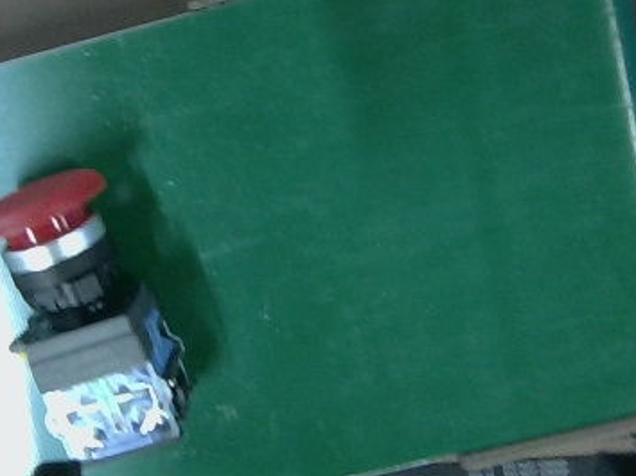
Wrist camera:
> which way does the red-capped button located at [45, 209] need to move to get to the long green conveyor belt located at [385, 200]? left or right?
right
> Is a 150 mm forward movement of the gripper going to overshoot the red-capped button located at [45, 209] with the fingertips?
Yep
